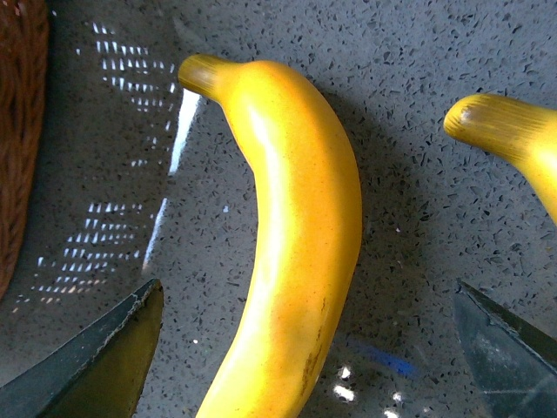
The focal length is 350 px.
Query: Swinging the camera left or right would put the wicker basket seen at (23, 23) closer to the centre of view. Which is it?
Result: left
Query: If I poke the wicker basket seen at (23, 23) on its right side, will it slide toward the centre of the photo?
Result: no
